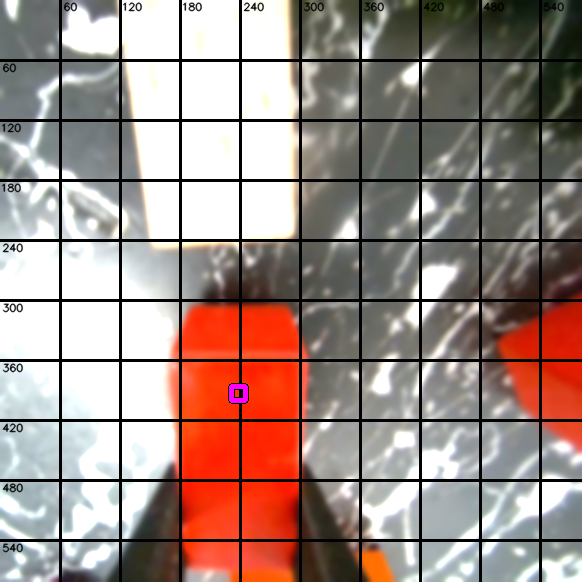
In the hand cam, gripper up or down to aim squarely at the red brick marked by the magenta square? Go up to aim at the red brick marked by the magenta square.
